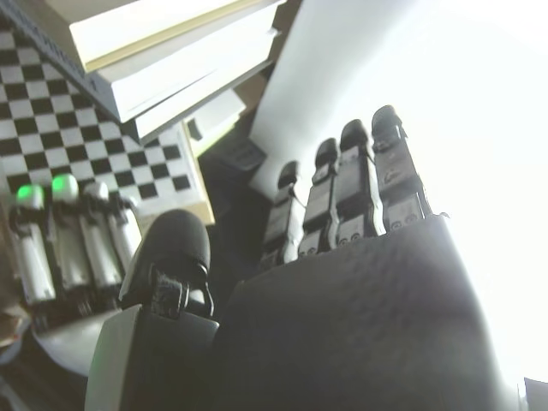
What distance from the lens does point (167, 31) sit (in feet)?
0.601

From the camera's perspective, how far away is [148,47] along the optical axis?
0.580ft

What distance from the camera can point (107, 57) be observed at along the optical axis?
16.3cm

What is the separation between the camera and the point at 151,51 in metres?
0.177
